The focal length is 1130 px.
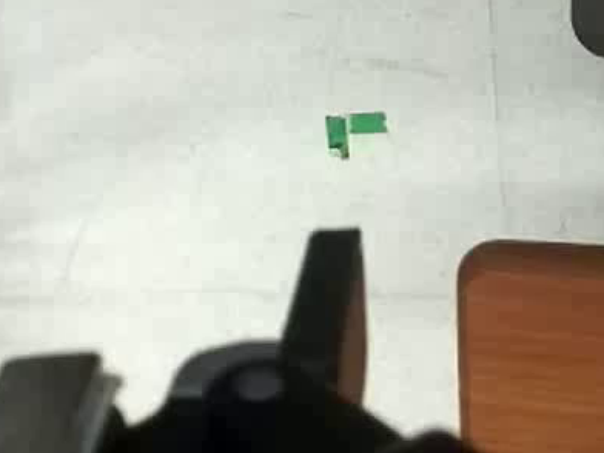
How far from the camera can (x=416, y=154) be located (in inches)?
49.49

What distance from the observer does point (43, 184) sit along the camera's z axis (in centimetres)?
145.2

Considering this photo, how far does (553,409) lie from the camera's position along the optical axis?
467mm

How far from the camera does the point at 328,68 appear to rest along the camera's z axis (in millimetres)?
1266

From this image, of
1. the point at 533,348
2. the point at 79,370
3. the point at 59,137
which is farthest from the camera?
the point at 59,137

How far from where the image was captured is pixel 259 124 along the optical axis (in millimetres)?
1318

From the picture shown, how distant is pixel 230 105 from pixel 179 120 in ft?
0.23

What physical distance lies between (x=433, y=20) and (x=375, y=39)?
71 millimetres

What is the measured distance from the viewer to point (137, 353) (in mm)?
1480

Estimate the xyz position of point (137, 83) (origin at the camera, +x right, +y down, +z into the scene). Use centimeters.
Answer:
(-18.8, -16.8, 136.0)

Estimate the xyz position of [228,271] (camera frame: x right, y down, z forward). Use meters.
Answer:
(-0.084, 0.053, 1.394)

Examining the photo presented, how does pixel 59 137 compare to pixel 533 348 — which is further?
pixel 59 137

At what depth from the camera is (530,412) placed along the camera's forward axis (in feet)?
1.55

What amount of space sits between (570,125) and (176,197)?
486 mm

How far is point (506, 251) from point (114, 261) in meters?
1.04

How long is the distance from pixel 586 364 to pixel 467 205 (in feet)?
2.64

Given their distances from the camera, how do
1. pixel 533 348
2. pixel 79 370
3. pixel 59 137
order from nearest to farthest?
pixel 79 370 → pixel 533 348 → pixel 59 137

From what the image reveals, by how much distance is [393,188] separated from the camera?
1.28 m

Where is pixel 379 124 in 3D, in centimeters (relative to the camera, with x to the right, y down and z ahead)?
(8.8, -11.5, 126.3)

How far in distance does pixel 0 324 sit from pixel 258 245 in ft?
1.27

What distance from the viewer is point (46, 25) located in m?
1.38
